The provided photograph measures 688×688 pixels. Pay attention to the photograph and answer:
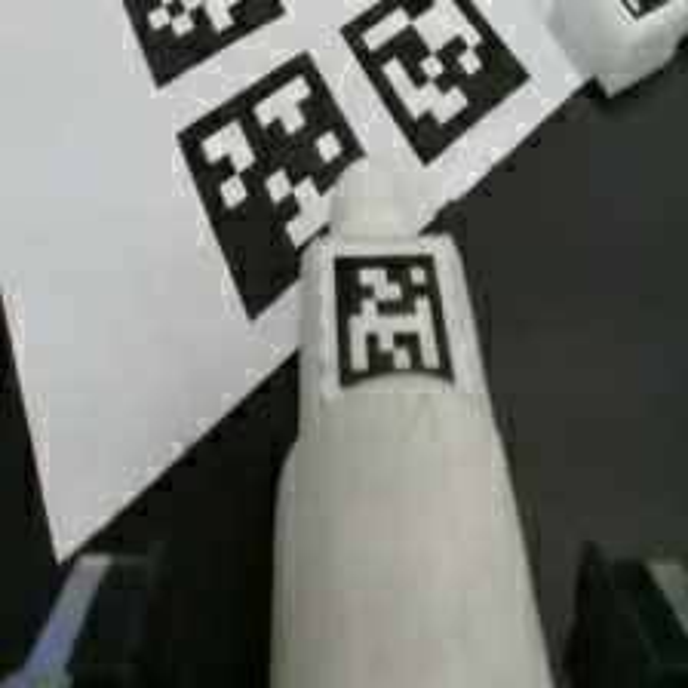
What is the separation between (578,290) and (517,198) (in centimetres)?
2.4

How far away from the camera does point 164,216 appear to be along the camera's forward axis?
140mm

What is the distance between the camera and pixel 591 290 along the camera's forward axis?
13.9 cm

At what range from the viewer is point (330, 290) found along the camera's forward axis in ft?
0.293

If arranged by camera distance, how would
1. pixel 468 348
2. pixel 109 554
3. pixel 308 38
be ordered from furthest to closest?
1. pixel 308 38
2. pixel 109 554
3. pixel 468 348

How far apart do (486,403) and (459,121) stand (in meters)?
0.091

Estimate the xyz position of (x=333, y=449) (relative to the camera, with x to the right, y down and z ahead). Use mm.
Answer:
(-2, 9, 73)

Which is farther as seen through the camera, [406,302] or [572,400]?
[572,400]

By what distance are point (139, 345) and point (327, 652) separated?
84 millimetres

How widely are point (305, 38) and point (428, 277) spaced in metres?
0.100

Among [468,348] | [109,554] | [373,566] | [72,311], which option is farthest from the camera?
[72,311]

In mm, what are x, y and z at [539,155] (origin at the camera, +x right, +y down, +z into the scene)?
(61, -33, 157)

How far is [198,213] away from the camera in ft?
0.463

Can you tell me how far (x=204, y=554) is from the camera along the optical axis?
0.108 meters

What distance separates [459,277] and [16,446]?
104mm

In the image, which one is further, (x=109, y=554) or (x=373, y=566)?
(x=109, y=554)

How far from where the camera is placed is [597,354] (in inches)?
5.17

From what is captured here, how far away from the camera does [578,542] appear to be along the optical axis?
113 millimetres

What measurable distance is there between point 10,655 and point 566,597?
0.118 meters

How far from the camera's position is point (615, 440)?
4.83 inches

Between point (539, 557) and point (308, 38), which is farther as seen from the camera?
point (308, 38)

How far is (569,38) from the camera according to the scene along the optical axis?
177 millimetres

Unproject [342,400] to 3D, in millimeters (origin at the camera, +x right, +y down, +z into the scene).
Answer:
(-1, 6, 77)
